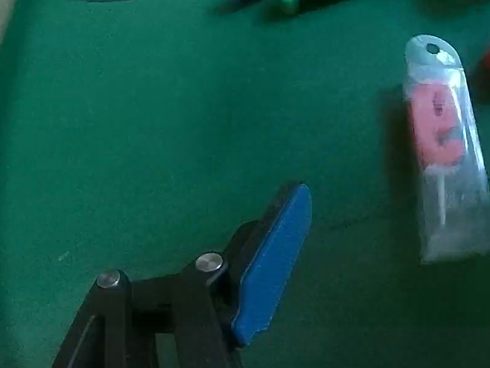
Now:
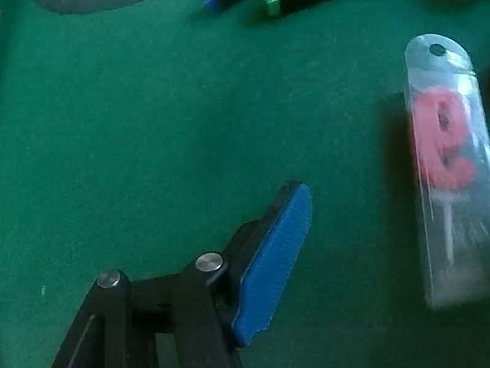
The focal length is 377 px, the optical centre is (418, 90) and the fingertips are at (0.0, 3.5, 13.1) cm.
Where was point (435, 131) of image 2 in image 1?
[431, 117]
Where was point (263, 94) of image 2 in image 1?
[274, 85]
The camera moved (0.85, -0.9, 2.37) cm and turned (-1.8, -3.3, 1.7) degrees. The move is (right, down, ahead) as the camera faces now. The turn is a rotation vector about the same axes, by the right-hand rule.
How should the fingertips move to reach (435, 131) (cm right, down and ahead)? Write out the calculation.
In image 1: (431, 117)
Lens distortion: small
With the camera's turn undone = (431, 117) rotated by (1.8, 3.3, -1.7) degrees = (453, 104)
Parallax in y = 104 − 131 = -27 px
Pixels from centre = 104 − 90 = 14 px
Depth = (focal length × move down − pixels from centre × move ahead) ÷ parallax = (377 × (-0.9) − 14 × 2.37) ÷ (-27) = (-339.3 − 33.18) ÷ (-27) = -372.48 ÷ (-27) = 13.8 cm
Right of the camera = (x − centre x) × depth ÷ focal length = (435 − 418) × 13.8 ÷ 377 = 0.6 cm
Down from the camera = (y − centre y) × depth ÷ focal length = (131 − 90) × 13.8 ÷ 377 = 1.5 cm
From the fingertips = (right, down, depth) − fingertips = (0.6, 1.5, 13.8) − (0.0, 3.5, 13.1) = (0.6, -2.0, 0.7) cm
Would closing now pinch that exact spot? maybe
